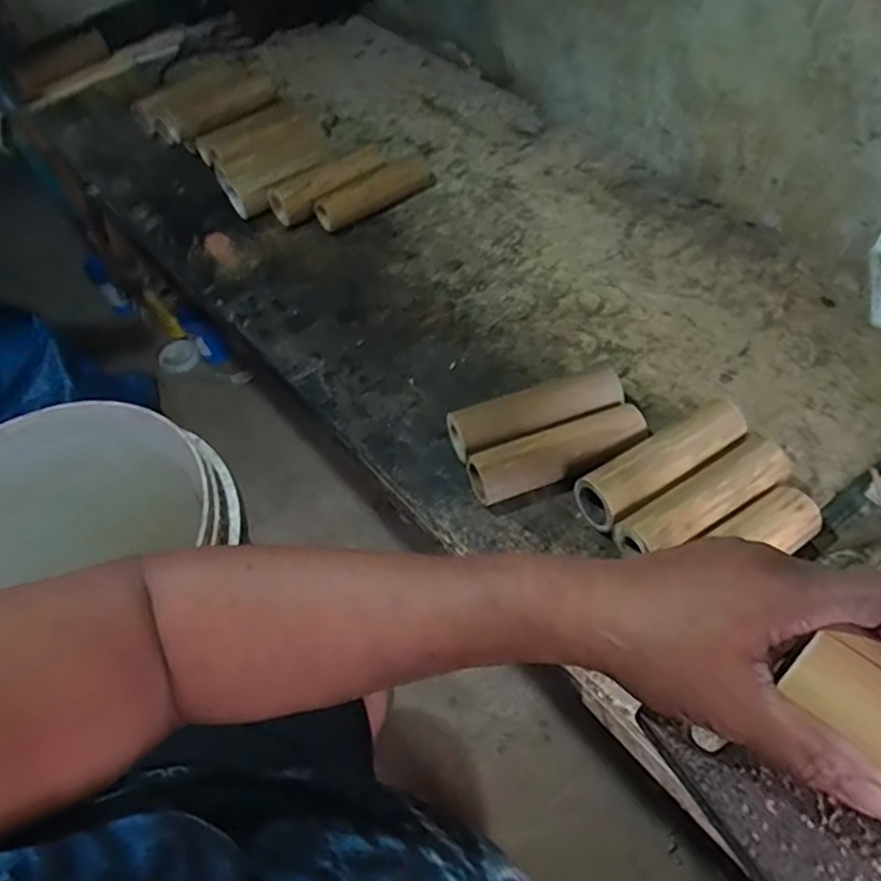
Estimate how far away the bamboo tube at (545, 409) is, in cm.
69.0
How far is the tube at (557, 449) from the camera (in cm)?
66.3
